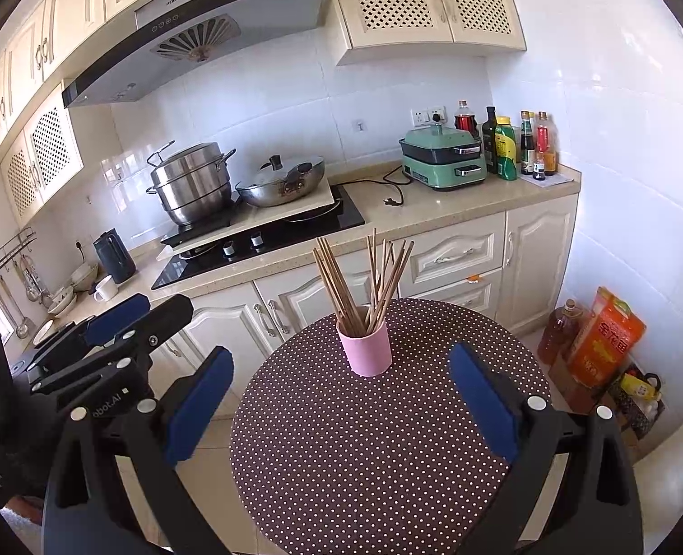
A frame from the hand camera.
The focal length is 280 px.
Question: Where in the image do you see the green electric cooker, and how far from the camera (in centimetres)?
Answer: <444, 157>, 79.8 cm

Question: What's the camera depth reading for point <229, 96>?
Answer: roughly 94.8 cm

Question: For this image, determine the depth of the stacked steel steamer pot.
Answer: roughly 78.9 cm

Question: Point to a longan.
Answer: no longan visible

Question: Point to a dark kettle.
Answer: <114, 257>

